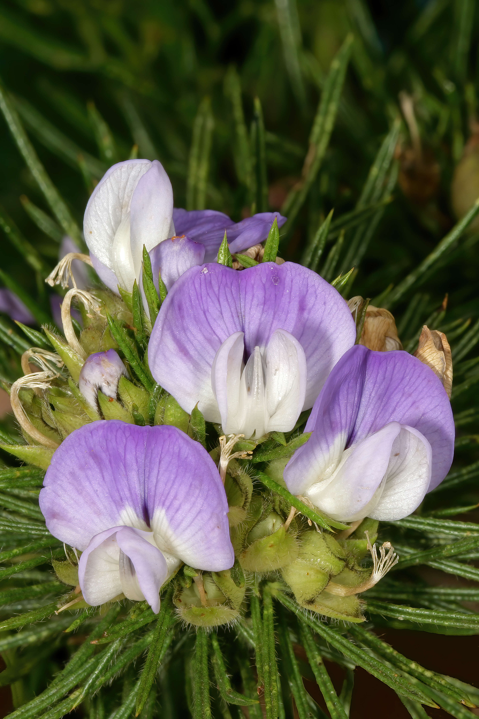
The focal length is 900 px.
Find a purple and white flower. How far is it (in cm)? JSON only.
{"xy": [250, 343], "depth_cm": 5.4}
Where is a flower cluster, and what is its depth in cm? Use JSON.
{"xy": [224, 411], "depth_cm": 5.2}
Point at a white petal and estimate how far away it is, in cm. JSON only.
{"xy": [151, 213], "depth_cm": 5.7}
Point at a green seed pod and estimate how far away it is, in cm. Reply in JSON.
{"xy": [210, 607], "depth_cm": 5.3}
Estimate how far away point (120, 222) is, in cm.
6.0
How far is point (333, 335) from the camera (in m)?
0.053
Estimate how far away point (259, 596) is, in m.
0.056
